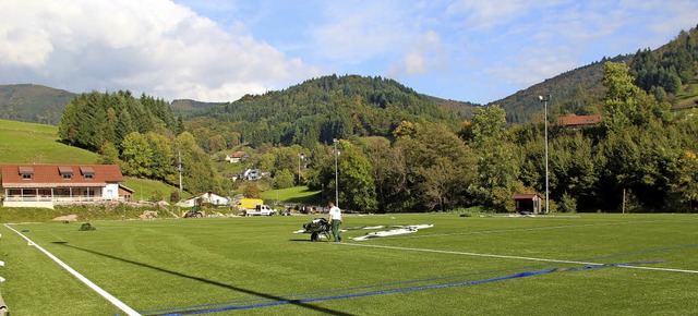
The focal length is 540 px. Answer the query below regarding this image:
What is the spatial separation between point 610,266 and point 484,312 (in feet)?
19.5

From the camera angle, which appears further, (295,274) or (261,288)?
(295,274)

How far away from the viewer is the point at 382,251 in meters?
18.2

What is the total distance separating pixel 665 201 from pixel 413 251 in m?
49.5

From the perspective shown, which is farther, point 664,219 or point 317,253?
point 664,219

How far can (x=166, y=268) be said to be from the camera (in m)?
15.0

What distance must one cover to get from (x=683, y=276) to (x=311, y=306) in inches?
291

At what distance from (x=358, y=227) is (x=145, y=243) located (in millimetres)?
14095

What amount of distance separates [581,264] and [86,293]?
36.6ft

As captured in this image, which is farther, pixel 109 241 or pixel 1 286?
pixel 109 241

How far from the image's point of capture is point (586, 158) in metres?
66.4

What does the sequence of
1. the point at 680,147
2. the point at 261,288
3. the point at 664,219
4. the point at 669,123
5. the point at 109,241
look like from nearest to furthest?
the point at 261,288 → the point at 109,241 → the point at 664,219 → the point at 680,147 → the point at 669,123

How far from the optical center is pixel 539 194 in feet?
218

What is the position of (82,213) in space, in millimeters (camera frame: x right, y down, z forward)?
(-36245, 7486, 73438)

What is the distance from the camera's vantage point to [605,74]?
246 ft

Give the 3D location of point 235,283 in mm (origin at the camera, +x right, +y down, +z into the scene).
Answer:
(-2487, 2749, 11789)

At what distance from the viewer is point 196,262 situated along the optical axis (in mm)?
16516

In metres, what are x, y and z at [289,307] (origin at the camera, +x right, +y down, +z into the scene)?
(-0.98, 2.48, 8.95)

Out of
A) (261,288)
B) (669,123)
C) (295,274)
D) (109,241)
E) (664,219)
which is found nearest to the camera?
(261,288)

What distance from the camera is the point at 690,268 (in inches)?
458

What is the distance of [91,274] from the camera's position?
46.2ft

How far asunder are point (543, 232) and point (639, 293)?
52.7 ft

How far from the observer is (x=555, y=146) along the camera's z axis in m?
75.4
